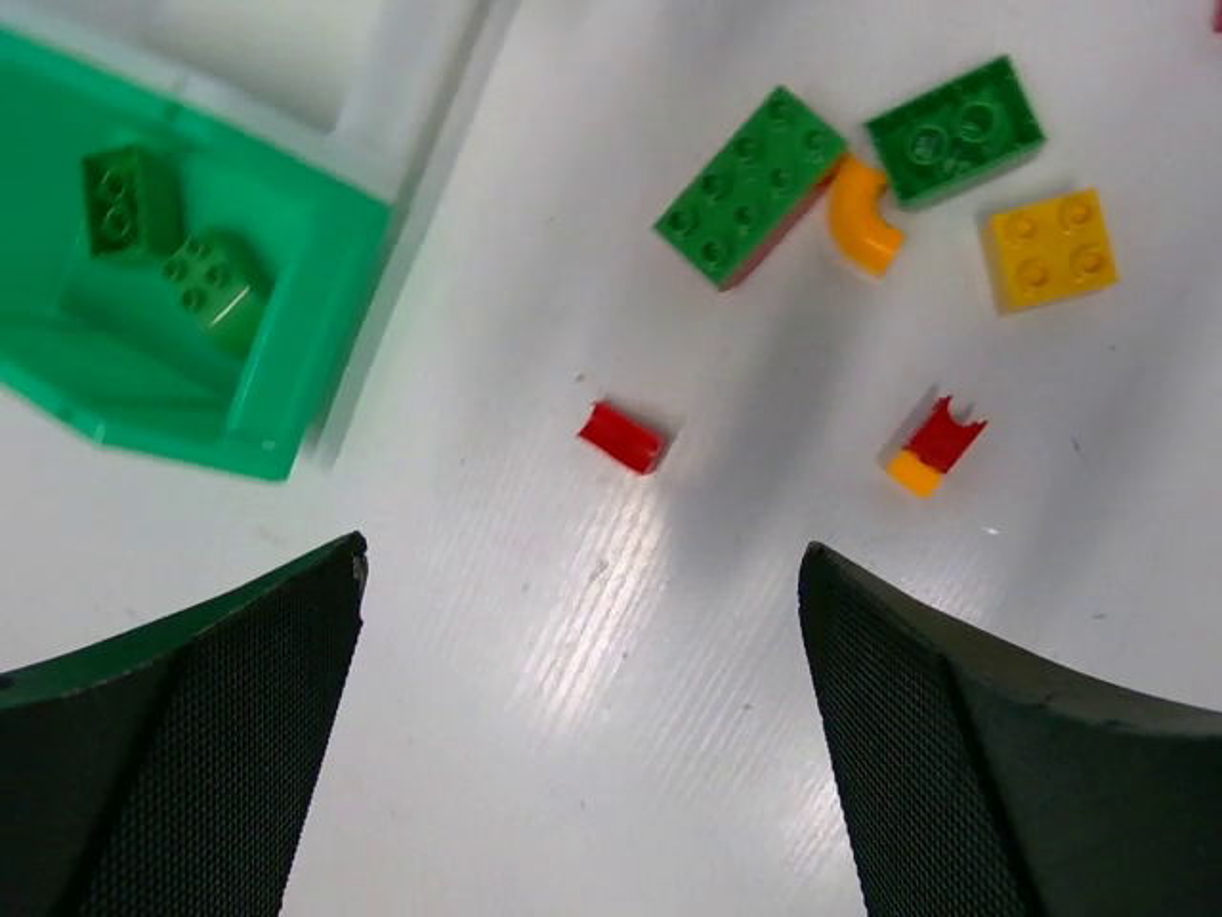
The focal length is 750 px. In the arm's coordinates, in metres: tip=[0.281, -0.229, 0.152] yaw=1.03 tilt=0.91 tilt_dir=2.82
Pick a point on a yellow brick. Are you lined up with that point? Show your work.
Yellow brick: at (1051, 256)
Going straight down, the gripper lands at: (696, 510)
Error right in the image ≈ 0.117 m
Error up in the image ≈ 0.085 m
Image right, in the arm's axes = (cos(yaw), sin(yaw)) = (cos(1.03), sin(1.03)) = (0.515, 0.857)
Image up, in the arm's axes = (-sin(yaw), cos(yaw)) = (-0.857, 0.515)
Move = error right · image right + error up · image up = 0.117 · (0.515, 0.857) + 0.085 · (-0.857, 0.515) = (-0.013, 0.144) m
Goal = tip + move = (0.281, -0.229) + (-0.013, 0.144) = (0.268, -0.085) m
Distance to move = √((-0.013)² + 0.144²) = 0.145 m
Lined up (within 0.02 m)? 0.145 ≥ 0.02, so no
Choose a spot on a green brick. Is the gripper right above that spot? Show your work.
Green brick: at (965, 132)
Going straight down, the gripper lands at: (696, 510)
Error right in the image ≈ 0.091 m
Error up in the image ≈ 0.127 m
Image right, in the arm's axes = (cos(yaw), sin(yaw)) = (cos(1.03), sin(1.03)) = (0.515, 0.857)
Image up, in the arm's axes = (-sin(yaw), cos(yaw)) = (-0.857, 0.515)
Move = error right · image right + error up · image up = 0.091 · (0.515, 0.857) + 0.127 · (-0.857, 0.515) = (-0.062, 0.143) m
Goal = tip + move = (0.281, -0.229) + (-0.062, 0.143) = (0.219, -0.086) m
Distance to move = √((-0.062)² + 0.143²) = 0.156 m
Lined up (within 0.02 m)? 0.156 ≥ 0.02, so no
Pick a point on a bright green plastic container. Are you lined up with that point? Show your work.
Bright green plastic container: at (104, 348)
Going straight down, the gripper lands at: (696, 510)
Error right in the image ≈ -0.264 m
Error up in the image ≈ 0.067 m
Image right, in the arm's axes = (cos(yaw), sin(yaw)) = (cos(1.03), sin(1.03)) = (0.515, 0.857)
Image up, in the arm's axes = (-sin(yaw), cos(yaw)) = (-0.857, 0.515)
Move = error right · image right + error up · image up = -0.264 · (0.515, 0.857) + 0.067 · (-0.857, 0.515) = (-0.193, -0.192) m
Goal = tip + move = (0.281, -0.229) + (-0.193, -0.192) = (0.088, -0.421) m
Distance to move = √((-0.193)² + (-0.192)²) = 0.272 m
Lined up (within 0.02 m)? 0.272 ≥ 0.02, so no
